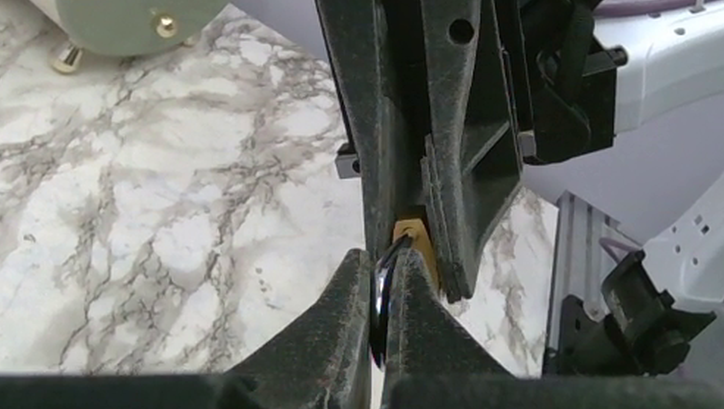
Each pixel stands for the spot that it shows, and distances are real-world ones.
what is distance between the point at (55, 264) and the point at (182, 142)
I'd say 18.1 cm.
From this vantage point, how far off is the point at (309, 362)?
Depth: 8.3 cm.
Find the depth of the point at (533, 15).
I'd say 30.0 cm.
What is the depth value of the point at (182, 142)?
That's 60.3 cm.
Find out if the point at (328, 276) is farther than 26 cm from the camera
Yes.
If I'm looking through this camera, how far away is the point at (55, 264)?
I'd say 46.0 cm.
